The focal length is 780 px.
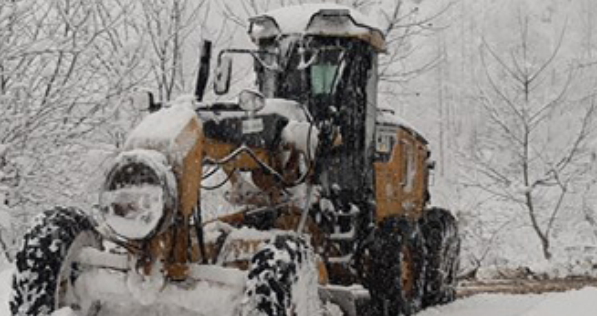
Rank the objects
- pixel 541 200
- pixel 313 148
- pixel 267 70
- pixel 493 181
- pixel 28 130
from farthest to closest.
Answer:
pixel 541 200 > pixel 493 181 > pixel 28 130 > pixel 267 70 > pixel 313 148

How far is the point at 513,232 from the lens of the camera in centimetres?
2712

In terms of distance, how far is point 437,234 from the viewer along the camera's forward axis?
9128mm

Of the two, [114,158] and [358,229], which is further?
[358,229]

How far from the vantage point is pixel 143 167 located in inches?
174

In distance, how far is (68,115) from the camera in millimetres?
12752

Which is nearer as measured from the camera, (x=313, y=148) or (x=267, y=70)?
(x=313, y=148)

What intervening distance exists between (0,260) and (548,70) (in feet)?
97.0

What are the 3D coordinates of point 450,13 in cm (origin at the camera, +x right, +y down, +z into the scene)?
(965, -917, 5158)

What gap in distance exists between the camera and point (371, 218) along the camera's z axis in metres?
7.30

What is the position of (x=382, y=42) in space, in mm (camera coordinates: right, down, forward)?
(785, -1078, 7536)

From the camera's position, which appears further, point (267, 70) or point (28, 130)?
point (28, 130)

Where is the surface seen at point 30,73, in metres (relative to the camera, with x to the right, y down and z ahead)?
(-4.43, -1.39, 12.70)

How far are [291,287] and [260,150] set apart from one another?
1.78 metres

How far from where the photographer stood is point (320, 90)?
7.17 meters

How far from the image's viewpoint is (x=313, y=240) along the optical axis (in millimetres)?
6885

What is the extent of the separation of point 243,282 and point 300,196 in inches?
81.1

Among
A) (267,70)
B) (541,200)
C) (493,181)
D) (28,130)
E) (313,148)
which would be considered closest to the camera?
(313,148)

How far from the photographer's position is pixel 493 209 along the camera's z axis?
91.8 ft

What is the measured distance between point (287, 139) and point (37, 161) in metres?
7.63

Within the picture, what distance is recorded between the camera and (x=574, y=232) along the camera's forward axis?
2757 centimetres

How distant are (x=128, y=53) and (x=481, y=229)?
50.3 ft

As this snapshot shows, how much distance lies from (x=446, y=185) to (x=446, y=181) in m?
0.24
